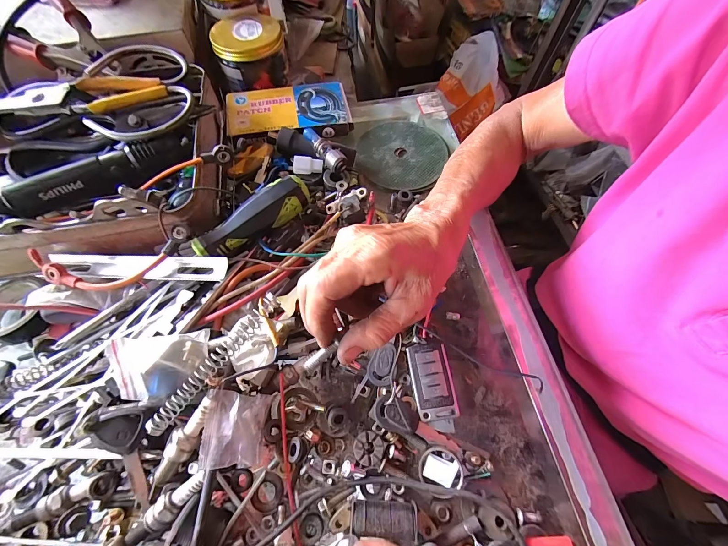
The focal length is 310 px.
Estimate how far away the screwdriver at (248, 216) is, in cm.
27.0
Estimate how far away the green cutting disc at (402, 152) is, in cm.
35.7
